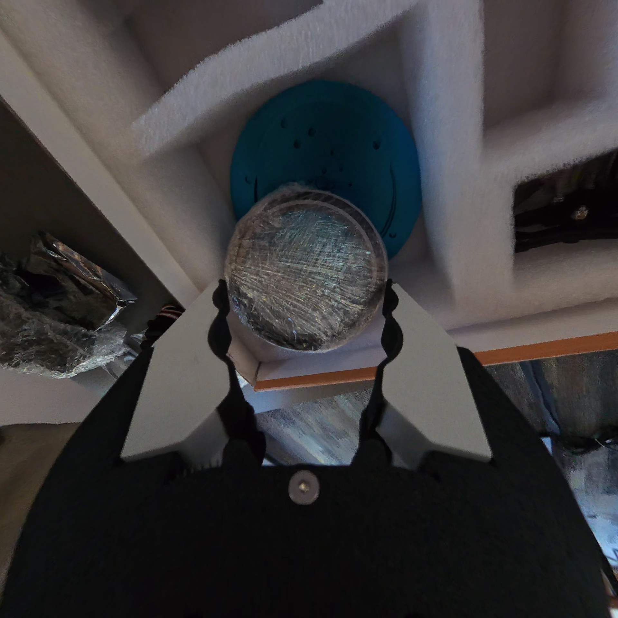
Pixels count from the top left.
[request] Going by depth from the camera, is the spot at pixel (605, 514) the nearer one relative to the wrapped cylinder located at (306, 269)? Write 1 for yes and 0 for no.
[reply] 0
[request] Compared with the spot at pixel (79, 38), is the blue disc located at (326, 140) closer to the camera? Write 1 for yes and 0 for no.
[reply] 0
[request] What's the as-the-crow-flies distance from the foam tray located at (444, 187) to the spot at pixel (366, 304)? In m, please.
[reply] That's roughly 0.065 meters.
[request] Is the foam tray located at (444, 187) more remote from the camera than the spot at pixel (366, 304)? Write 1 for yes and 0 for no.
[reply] 0
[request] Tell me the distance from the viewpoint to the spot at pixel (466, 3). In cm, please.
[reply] That's 7.2 centimeters.
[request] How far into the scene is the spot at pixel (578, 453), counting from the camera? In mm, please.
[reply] Around 1595 millimeters.
